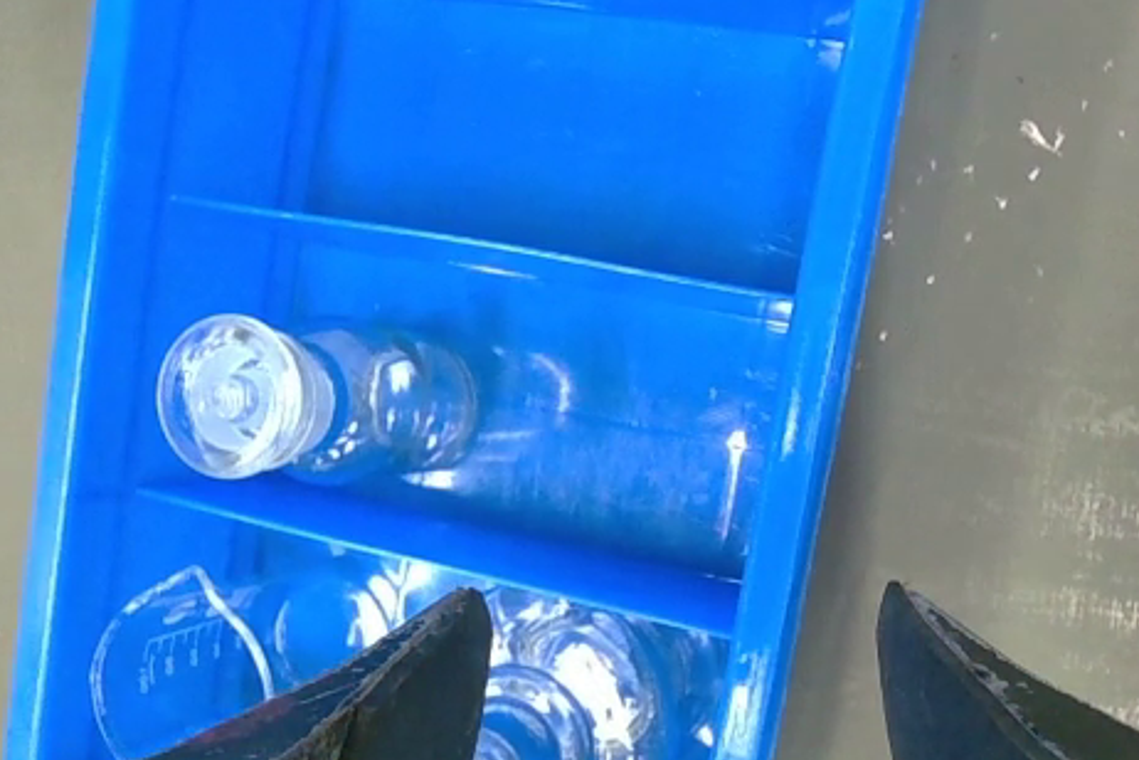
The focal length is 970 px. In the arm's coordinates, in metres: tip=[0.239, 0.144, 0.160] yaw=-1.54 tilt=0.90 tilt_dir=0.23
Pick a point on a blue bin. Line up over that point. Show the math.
Blue bin: at (578, 119)
Going straight down, the gripper lands at: (758, 571)
Offset right in the picture ≈ -0.070 m
Offset up in the picture ≈ 0.131 m
Picture right, in the arm's axes = (cos(yaw), sin(yaw)) = (cos(-1.54), sin(-1.54)) = (0.031, -1.000)
Picture up, in the arm's axes = (-sin(yaw), cos(yaw)) = (1.000, 0.031)
Move = offset right * picture right + offset up * picture up = -0.070 * (0.031, -1.000) + 0.131 * (1.000, 0.031) = (0.129, 0.074) m
Goal = tip + move = (0.239, 0.144) + (0.129, 0.074) = (0.368, 0.218) m
Distance to move = sqrt(0.129^2 + 0.074^2) = 0.149 m
Lined up to begin with (within 0.02 m)? 0.149 >= 0.02, so no
